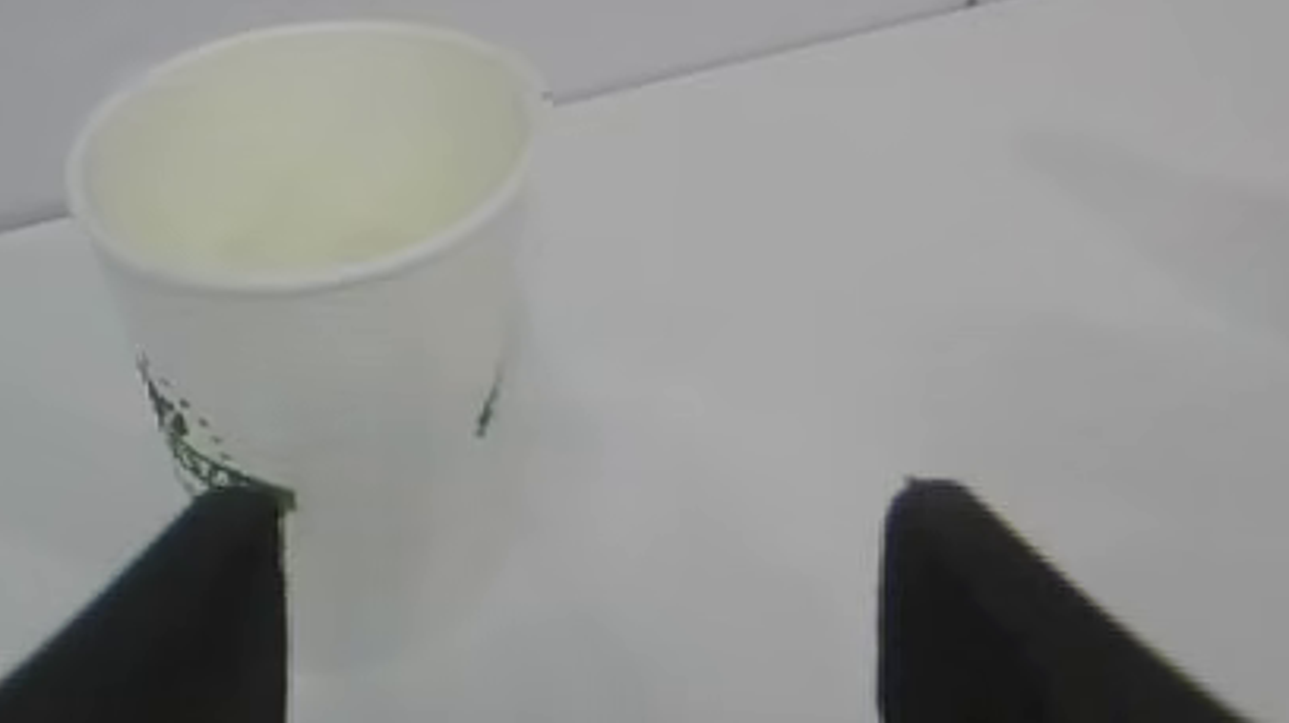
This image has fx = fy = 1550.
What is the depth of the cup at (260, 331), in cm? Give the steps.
Real span ≈ 7.5 cm
Opposite edges: (122, 313), (504, 363)
Span in pixels = √((504 − 122)² + (363 − 313)²) = 385 px
Depth = focal length × real span / span in pixels = 1550 × 7.5 / 385 = 30.2 cm
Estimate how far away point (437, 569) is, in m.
0.324
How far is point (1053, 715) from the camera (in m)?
0.085
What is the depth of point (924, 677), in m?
0.107
